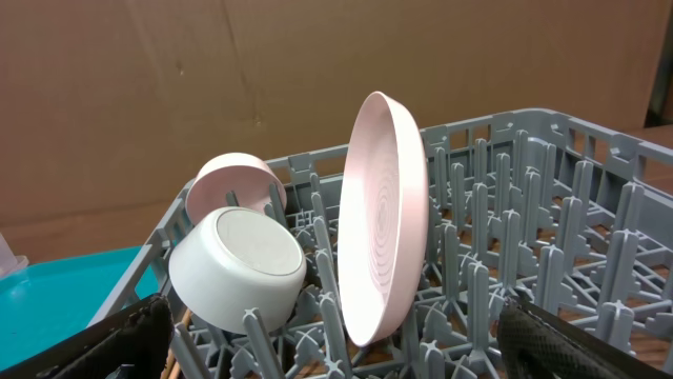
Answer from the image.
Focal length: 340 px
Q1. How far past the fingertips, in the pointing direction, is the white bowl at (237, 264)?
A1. The white bowl at (237, 264): 13.6 centimeters.

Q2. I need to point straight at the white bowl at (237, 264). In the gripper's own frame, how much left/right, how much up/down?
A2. The gripper should go 7.3 centimeters to the left and 8.8 centimeters down.

